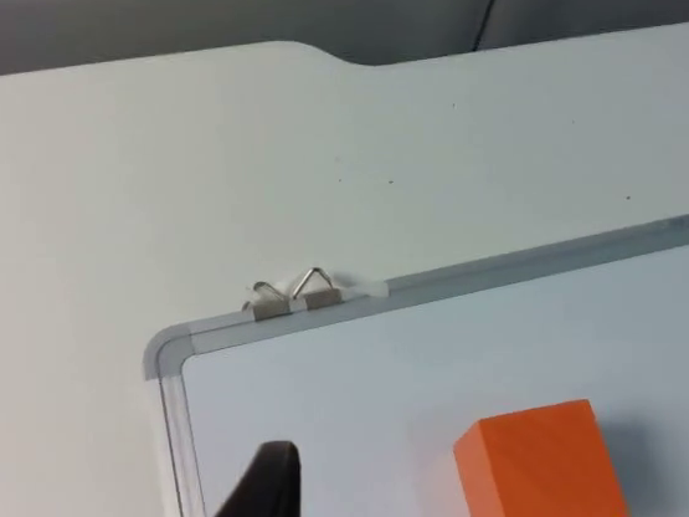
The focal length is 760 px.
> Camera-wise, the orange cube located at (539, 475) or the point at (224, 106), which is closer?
The orange cube located at (539, 475).
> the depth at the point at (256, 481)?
10cm.
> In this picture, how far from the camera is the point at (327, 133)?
45cm.
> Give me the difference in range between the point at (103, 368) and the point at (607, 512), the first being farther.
7cm.
